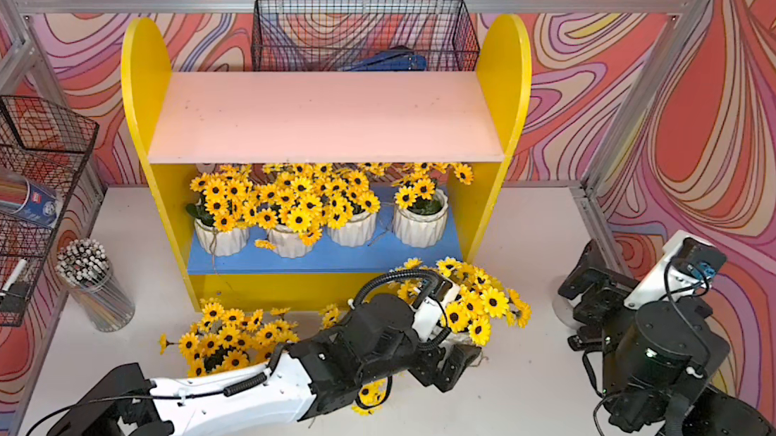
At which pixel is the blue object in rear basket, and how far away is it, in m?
(399, 59), 0.904 m
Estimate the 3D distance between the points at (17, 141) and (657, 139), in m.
1.22
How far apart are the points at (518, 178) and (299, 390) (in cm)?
92.7
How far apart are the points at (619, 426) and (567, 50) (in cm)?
77.6
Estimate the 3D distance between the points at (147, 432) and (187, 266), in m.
0.46
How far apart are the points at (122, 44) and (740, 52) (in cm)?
93.7
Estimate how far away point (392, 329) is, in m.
0.58
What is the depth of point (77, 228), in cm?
117.7
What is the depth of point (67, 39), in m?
0.97
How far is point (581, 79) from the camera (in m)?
1.06
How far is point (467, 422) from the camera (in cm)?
87.5
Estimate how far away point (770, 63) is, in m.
0.77
